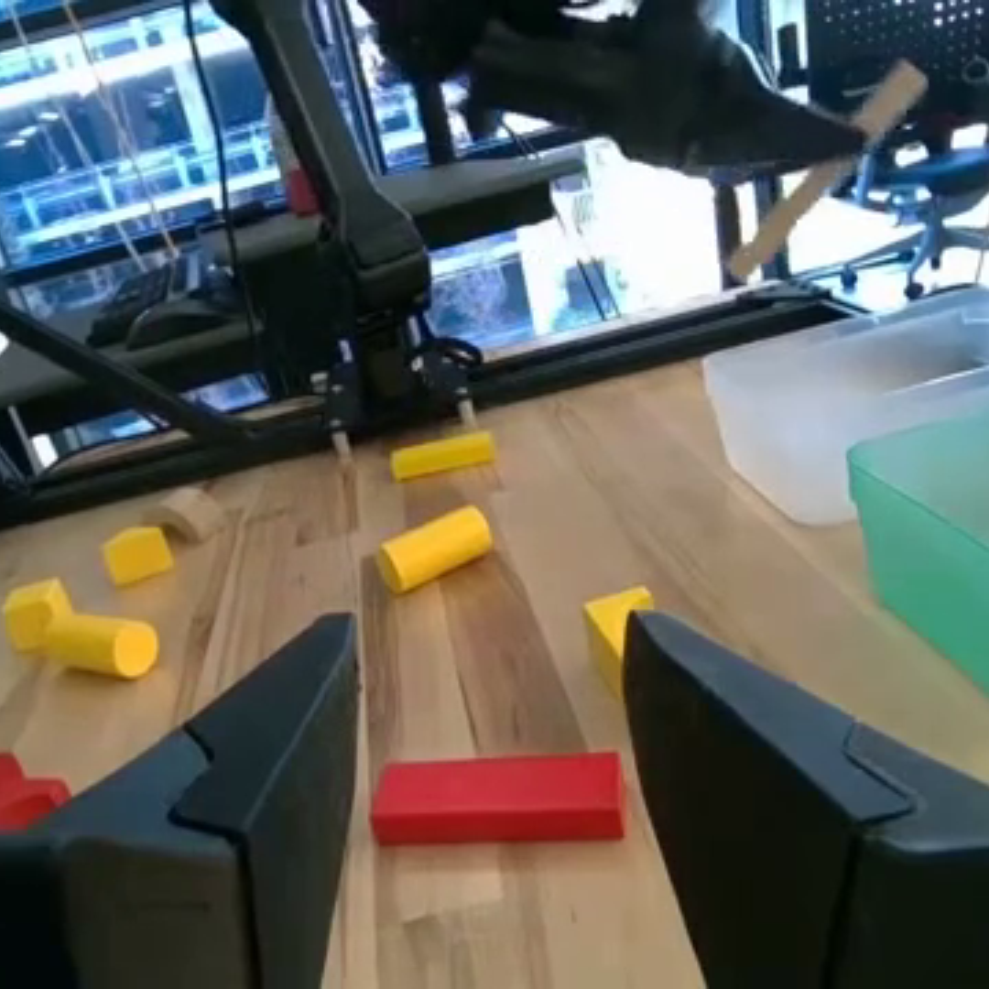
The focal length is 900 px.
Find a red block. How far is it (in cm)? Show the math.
Pixel: (545, 798)
Opposite edges: (374, 802), (621, 796)
Apparent size = sqrt((621 - 374)^2 + (802 - 796)^2) = 247 px
True size ≈ 8.9 cm
Depth = focal length * true size / apparent size = 900 * 8.9 / 247 = 32.4 cm
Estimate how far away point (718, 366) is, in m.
0.53
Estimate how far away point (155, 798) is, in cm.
6.3
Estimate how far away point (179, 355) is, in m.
1.02
